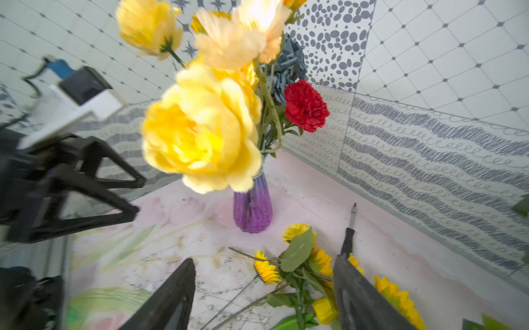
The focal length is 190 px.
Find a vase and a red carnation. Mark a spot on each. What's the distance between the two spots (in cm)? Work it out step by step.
Vase: pixel (252, 203), depth: about 42.5 cm
Red carnation: pixel (307, 112), depth: about 25.2 cm
Offset across the image: about 17.3 cm
Depth offset = 42.5 - 25.2 = 17.3 cm
Straight-line distance = sqrt(offset across the image^2 + depth offset^2) = sqrt(17.3^2 + 17.3^2) = 24.5 cm
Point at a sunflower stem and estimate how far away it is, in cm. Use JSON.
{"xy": [254, 303], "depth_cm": 35.6}
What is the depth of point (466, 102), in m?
0.349
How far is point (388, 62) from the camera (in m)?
0.424
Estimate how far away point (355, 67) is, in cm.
48.3
